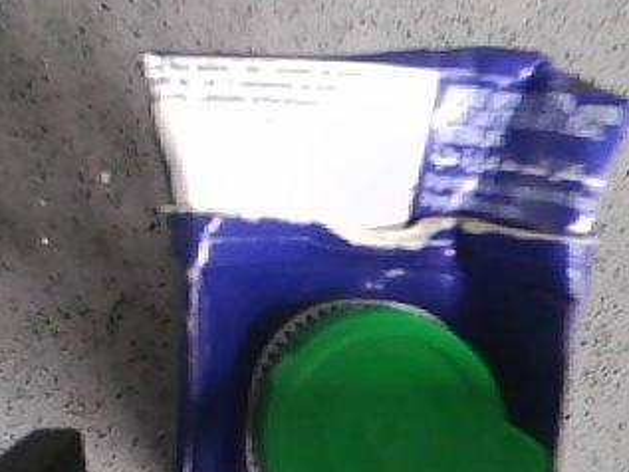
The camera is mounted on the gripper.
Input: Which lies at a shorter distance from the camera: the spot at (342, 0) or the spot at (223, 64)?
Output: spot at (223, 64)
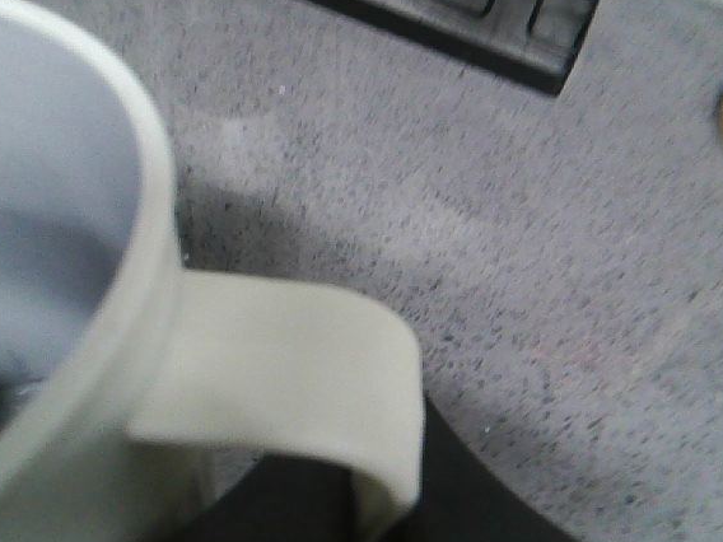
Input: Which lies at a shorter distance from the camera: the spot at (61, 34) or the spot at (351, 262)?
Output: spot at (61, 34)
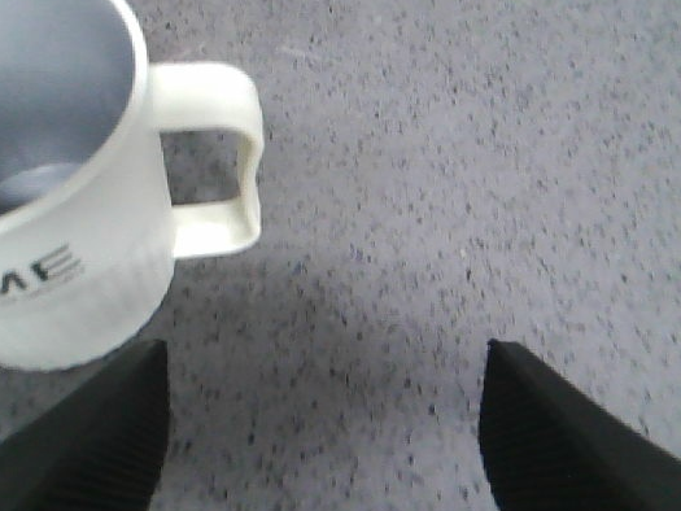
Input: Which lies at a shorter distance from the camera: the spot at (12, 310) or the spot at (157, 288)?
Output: spot at (12, 310)
